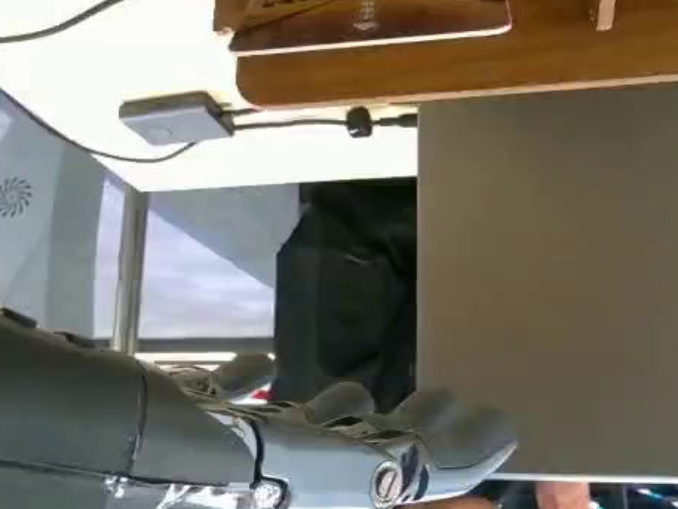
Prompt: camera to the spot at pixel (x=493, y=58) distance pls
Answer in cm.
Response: About 15.8 cm.

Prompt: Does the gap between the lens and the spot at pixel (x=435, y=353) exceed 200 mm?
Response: Yes.

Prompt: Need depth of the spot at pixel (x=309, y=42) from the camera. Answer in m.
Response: About 0.119 m.

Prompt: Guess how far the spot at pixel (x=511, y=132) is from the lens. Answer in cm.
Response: About 33.0 cm.

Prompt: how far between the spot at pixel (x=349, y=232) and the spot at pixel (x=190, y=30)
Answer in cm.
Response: About 41.5 cm.

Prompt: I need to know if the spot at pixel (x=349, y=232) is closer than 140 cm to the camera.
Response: Yes.

